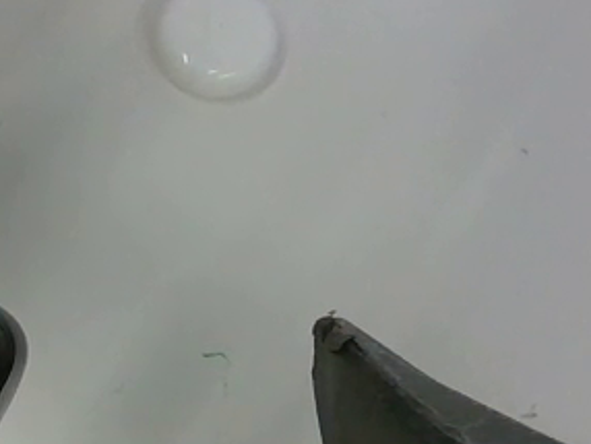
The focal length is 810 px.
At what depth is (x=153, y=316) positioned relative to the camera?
300mm

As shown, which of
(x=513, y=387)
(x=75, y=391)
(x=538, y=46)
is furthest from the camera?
(x=538, y=46)

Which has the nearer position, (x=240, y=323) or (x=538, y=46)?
(x=240, y=323)

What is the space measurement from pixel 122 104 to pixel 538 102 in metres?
0.176

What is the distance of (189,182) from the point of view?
0.316 m

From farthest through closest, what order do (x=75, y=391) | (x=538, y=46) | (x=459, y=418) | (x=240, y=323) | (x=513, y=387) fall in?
(x=538, y=46)
(x=513, y=387)
(x=240, y=323)
(x=75, y=391)
(x=459, y=418)

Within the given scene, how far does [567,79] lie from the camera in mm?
370

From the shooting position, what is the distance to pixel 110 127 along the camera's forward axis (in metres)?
0.313

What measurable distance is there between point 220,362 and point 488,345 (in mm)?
107

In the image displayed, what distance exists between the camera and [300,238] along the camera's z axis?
323 mm

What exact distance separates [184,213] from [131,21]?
8.4cm

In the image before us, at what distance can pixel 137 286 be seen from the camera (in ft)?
0.989

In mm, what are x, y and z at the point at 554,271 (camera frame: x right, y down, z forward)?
(102, 20, 347)

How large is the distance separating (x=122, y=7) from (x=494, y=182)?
0.554 feet

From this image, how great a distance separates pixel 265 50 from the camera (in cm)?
32.0

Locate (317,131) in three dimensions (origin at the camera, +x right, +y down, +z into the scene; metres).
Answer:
(0.008, -0.037, 0.335)

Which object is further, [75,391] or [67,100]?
[67,100]

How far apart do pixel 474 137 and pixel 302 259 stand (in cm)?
9.2

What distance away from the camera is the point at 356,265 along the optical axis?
32.6cm

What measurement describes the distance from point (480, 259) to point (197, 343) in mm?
120

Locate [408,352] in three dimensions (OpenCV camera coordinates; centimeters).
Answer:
(4.2, 5.1, 32.3)

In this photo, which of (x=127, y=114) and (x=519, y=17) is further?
(x=519, y=17)

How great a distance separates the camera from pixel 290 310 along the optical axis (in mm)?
315
